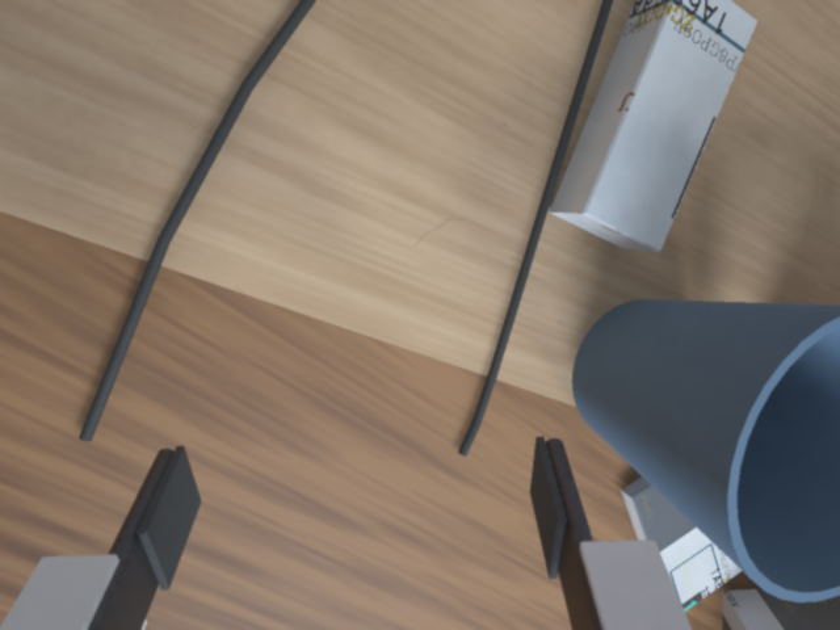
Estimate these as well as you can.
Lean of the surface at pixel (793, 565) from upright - 9°
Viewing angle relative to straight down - 22°
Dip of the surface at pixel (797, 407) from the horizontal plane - 82°
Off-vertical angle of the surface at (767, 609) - 0°
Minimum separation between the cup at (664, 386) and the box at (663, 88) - 0.7 in
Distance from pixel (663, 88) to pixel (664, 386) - 4.0 in
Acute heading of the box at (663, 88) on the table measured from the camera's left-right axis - 67°
